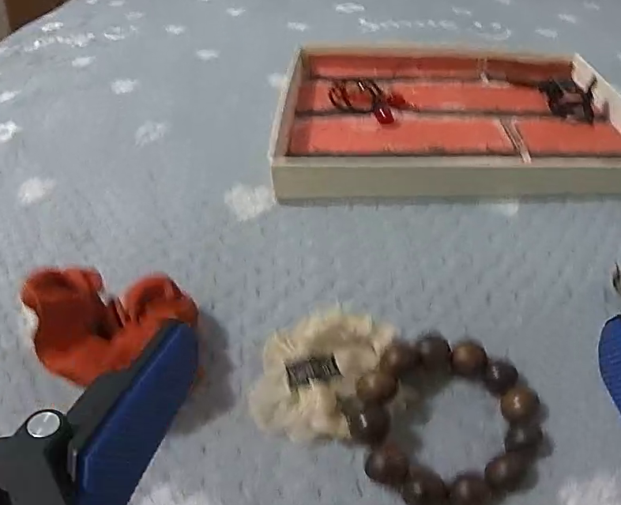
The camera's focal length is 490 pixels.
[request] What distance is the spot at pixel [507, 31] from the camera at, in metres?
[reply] Somewhere near 0.651 m.
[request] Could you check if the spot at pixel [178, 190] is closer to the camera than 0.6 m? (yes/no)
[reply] yes
